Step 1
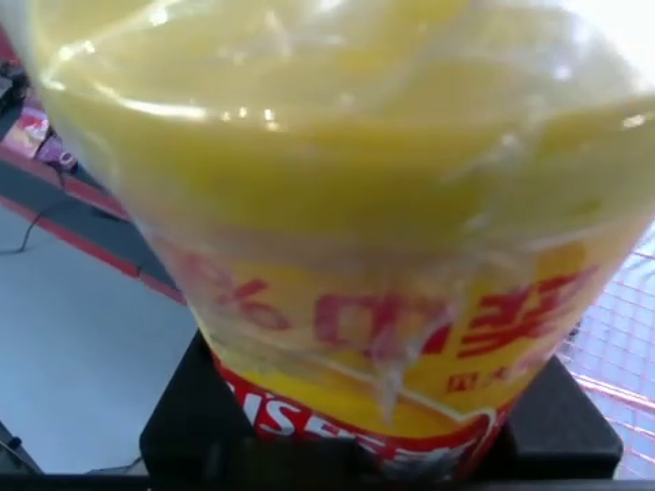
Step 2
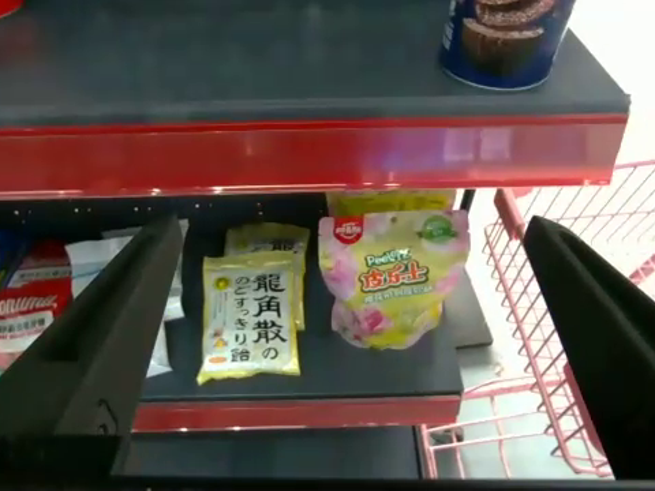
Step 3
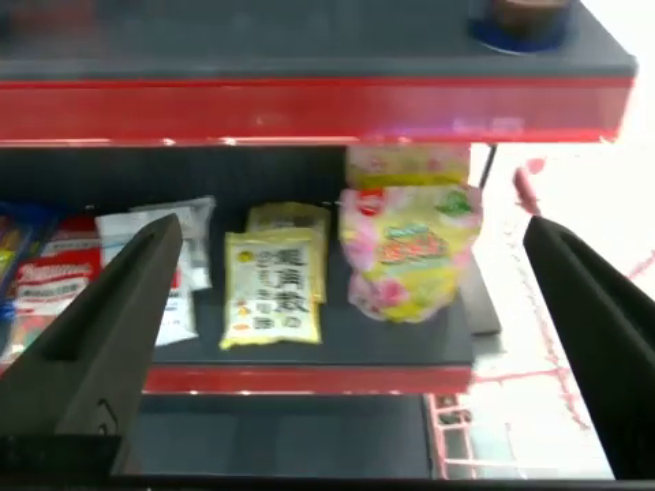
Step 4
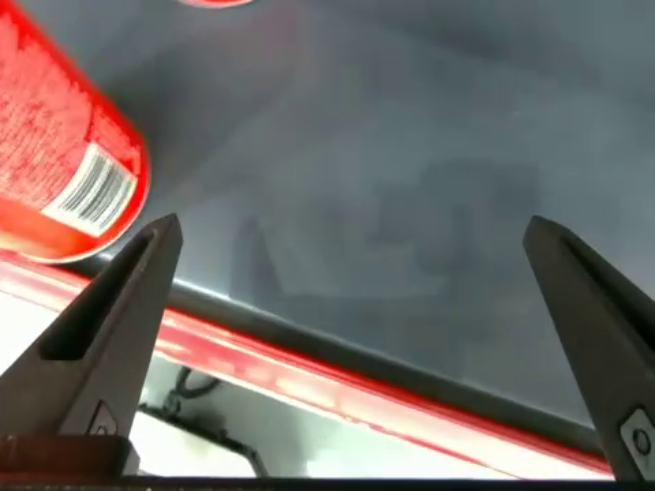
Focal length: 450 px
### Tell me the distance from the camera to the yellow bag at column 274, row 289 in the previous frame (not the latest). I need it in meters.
I'd estimate 0.63 m.

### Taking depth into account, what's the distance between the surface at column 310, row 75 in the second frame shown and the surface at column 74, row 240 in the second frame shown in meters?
roughly 0.62 m

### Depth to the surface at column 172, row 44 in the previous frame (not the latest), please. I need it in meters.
Roughly 0.28 m from the viewpoint.

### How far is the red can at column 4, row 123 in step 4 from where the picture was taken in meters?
The camera is 0.10 m from the red can at column 4, row 123 in step 4.

